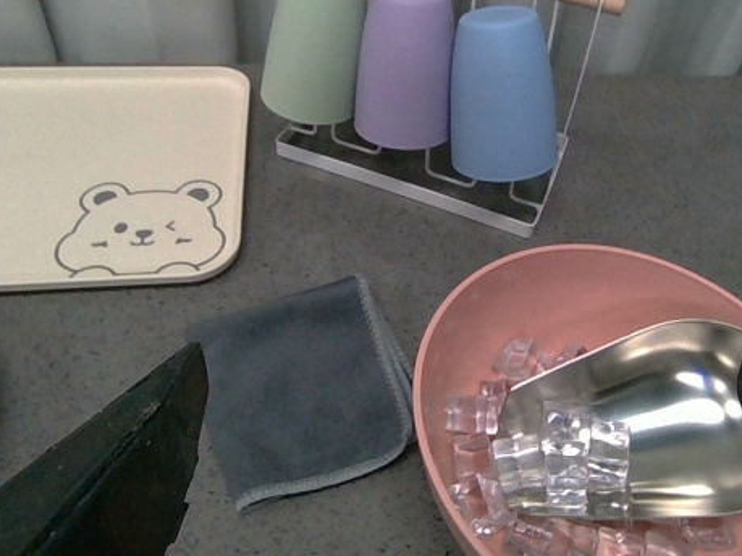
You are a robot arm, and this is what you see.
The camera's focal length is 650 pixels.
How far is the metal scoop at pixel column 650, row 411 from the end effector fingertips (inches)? About 10.2 in.
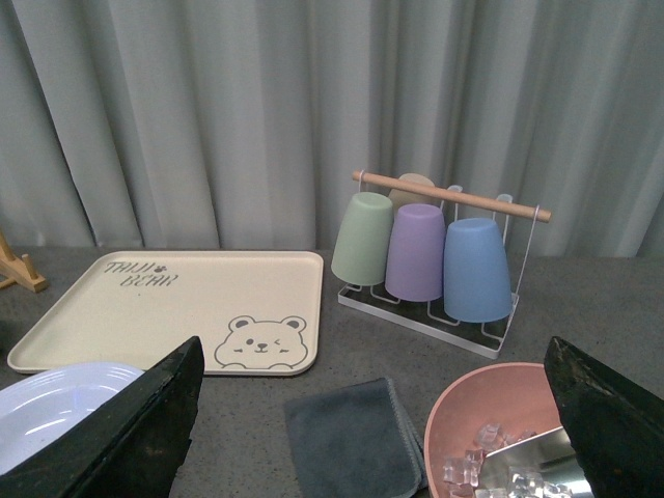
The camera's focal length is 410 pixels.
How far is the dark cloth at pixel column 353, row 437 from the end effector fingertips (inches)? About 13.6 in.
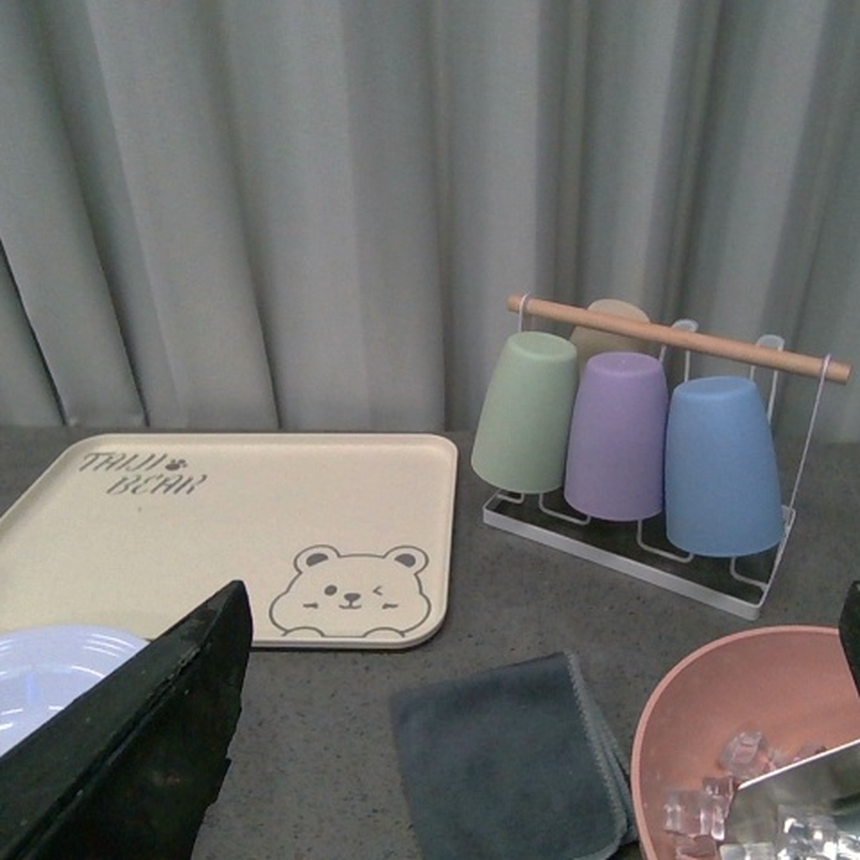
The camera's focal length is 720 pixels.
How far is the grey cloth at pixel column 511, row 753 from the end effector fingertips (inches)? About 13.6 in.
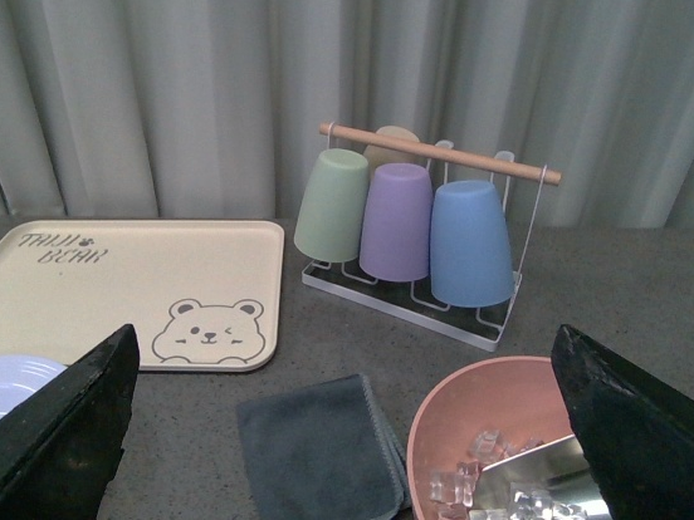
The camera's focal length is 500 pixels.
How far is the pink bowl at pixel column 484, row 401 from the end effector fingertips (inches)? About 12.7 in.
